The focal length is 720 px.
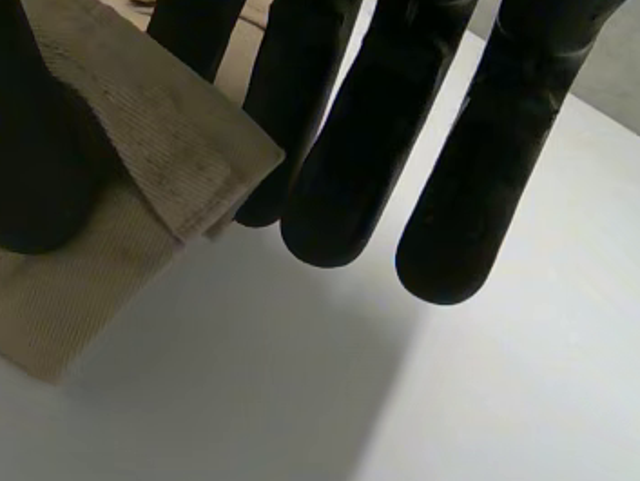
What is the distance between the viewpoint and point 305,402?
0.865ft

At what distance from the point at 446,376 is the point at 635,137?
355 mm

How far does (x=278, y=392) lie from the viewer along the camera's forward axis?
0.261 m

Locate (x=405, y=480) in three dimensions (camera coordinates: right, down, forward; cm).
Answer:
(3.1, 8.7, 26.2)

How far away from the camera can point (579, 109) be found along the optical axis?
1.871 feet

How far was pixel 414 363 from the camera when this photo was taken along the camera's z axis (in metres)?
0.302

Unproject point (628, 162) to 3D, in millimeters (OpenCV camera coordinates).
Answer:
(214, -54, 537)

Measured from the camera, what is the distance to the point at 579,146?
520mm

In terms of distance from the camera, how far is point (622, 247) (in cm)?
44.3

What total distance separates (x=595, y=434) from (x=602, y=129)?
0.986 ft

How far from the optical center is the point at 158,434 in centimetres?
22.8

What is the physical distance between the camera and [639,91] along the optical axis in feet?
1.887

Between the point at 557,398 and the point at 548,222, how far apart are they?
5.06 inches

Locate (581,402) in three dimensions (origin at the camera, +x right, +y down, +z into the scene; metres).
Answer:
(0.116, 0.073, 0.334)

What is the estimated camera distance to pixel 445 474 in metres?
0.272

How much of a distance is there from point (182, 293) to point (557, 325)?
0.193 m
